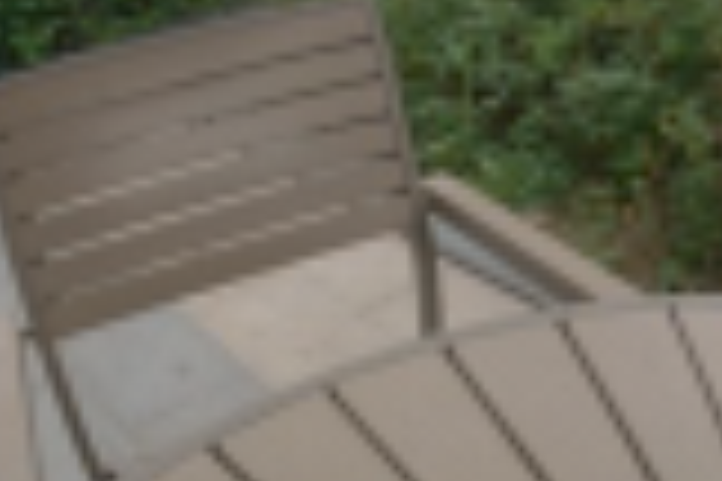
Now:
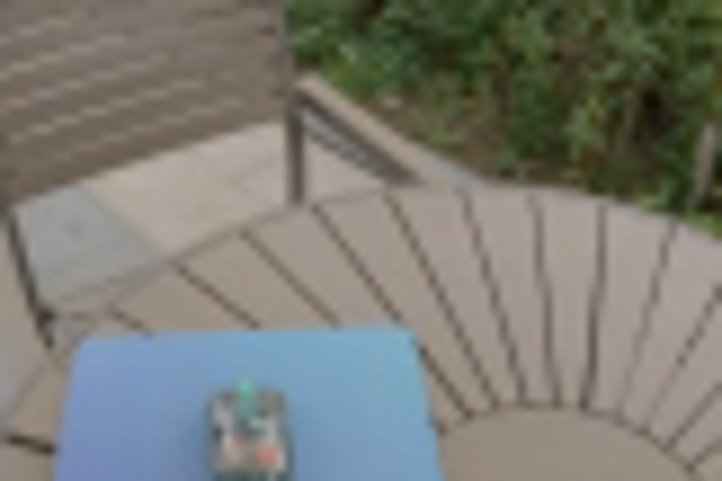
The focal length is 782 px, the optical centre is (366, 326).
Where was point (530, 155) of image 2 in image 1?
[698, 270]
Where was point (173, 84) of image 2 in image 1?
[261, 184]
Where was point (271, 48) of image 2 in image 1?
[387, 139]
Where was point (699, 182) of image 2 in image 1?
out of view
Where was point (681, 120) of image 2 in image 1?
out of view
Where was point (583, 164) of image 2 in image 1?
out of view
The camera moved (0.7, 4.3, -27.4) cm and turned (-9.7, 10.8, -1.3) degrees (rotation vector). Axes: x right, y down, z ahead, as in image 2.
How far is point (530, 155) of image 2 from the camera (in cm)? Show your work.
Same point in image 1: (698, 270)
Lens distortion: too large to triangulate
Estimated depth ≈ 212.2 cm
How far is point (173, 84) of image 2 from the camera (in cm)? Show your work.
Same point in image 1: (261, 184)
Lens distortion: too large to triangulate
Estimated depth ≈ 106.2 cm
